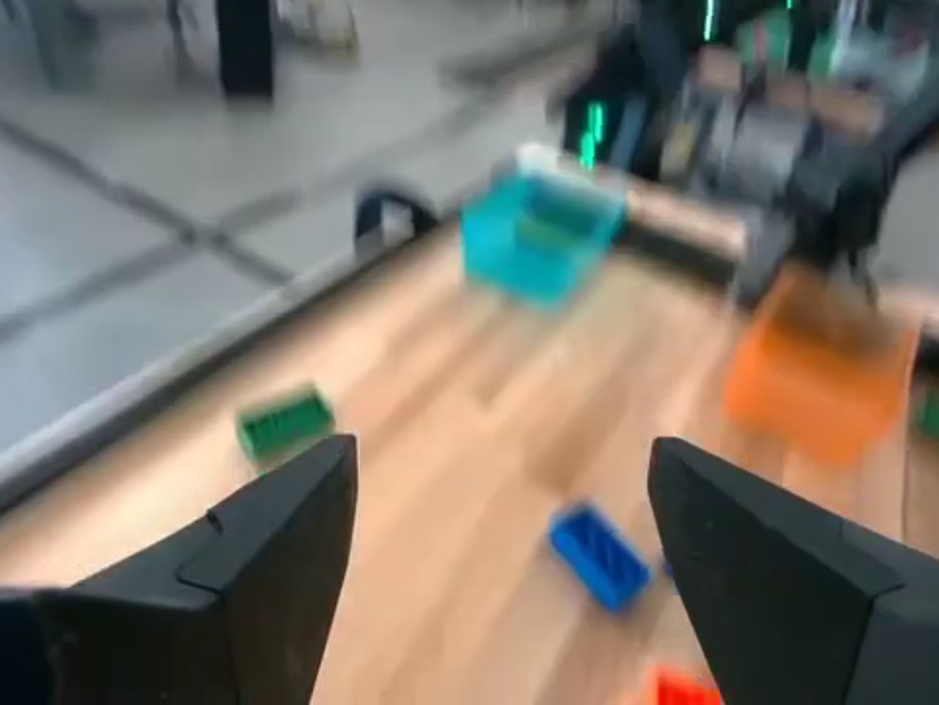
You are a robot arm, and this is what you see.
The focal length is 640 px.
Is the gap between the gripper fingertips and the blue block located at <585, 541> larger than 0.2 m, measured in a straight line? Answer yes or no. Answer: Yes
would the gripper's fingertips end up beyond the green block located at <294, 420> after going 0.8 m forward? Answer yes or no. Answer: Yes
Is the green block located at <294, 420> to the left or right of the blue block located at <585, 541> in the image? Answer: Left
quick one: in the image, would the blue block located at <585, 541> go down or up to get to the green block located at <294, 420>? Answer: Up
